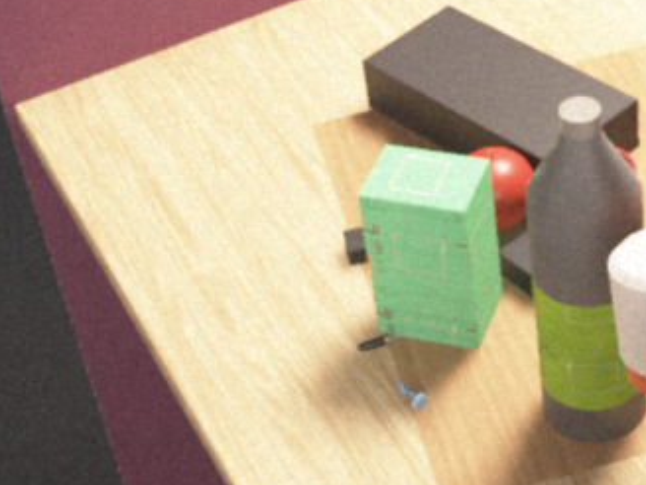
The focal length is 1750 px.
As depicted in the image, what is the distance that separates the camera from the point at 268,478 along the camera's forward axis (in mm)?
1447

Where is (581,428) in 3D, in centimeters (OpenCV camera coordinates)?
(20.9, 15.1, 141.5)

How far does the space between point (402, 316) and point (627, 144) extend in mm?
310

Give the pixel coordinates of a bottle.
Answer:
(574,278)

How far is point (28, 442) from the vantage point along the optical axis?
102.39 inches

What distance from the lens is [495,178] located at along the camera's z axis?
5.189ft

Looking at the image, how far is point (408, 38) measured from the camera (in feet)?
5.809

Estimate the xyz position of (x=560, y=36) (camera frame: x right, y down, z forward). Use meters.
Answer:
(0.251, -0.218, 1.840)

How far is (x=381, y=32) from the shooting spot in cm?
188.8

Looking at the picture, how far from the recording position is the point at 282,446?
1.470 meters

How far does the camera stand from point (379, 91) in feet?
5.778

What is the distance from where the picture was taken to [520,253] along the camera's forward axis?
61.41 inches

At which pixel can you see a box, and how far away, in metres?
(432, 245), 1.451 metres
